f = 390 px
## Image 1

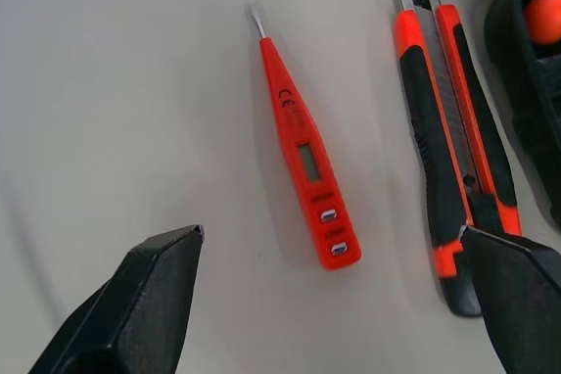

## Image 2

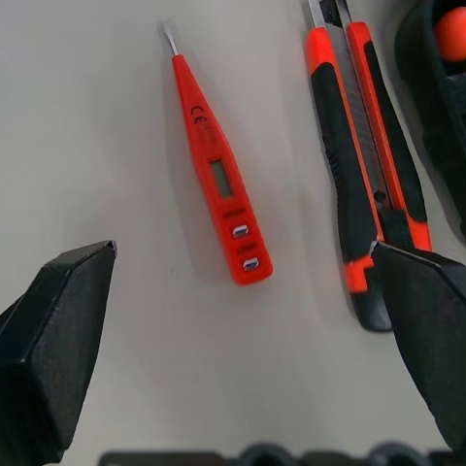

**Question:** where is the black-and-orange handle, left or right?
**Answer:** right

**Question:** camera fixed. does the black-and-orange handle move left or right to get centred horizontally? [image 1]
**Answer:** left

